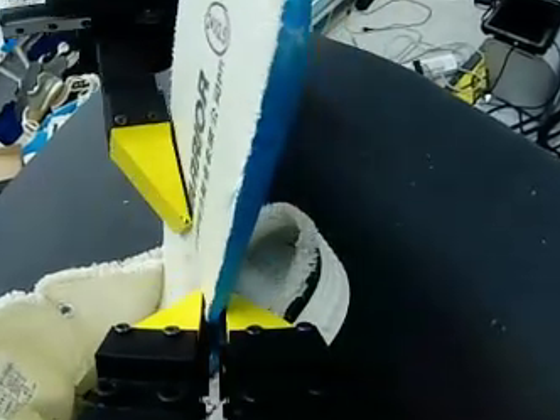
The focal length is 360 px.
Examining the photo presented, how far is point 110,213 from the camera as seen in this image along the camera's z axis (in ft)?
1.038

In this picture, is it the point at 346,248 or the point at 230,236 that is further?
the point at 346,248

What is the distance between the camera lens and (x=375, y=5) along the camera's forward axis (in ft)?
5.064

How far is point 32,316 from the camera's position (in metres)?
0.126

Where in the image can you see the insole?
(240, 54)

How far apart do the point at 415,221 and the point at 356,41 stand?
4.995 ft

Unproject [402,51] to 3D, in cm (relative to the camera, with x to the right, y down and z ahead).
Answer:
(53.5, -63.4, 132.5)

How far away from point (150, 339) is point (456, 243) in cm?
15.8

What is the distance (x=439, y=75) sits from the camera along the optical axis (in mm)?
1162

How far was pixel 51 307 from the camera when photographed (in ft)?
0.440

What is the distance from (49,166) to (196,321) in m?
0.490

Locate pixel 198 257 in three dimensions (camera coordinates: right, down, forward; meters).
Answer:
(-0.024, 0.014, 0.103)

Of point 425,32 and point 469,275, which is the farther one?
point 425,32

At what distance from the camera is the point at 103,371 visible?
6.9cm

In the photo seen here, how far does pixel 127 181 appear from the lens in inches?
12.96

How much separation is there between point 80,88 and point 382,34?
1.276 m

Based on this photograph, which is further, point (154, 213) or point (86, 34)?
point (154, 213)

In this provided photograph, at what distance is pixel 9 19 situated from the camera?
0.318 ft
